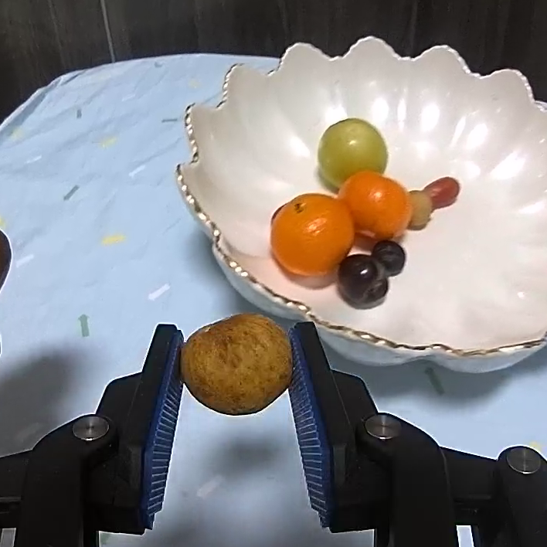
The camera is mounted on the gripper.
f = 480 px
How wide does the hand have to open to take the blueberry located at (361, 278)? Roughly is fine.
Close to 3 centimetres.
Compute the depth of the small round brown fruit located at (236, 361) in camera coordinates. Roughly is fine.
About 10 centimetres from the camera.
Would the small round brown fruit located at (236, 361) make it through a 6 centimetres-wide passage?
yes
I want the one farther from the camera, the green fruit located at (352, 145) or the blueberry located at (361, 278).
My answer is the green fruit.
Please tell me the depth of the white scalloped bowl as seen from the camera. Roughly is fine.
Approximately 26 centimetres.
